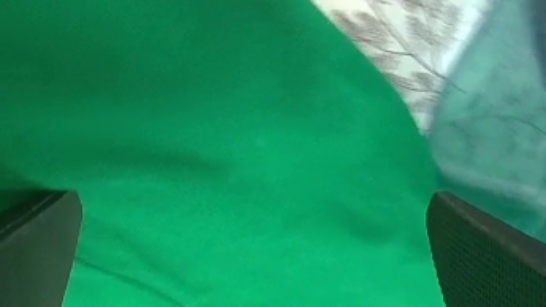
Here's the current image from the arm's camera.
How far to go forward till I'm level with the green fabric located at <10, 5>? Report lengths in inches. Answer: 0.5
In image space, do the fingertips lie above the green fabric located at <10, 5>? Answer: no
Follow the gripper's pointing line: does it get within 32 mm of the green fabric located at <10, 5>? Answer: no
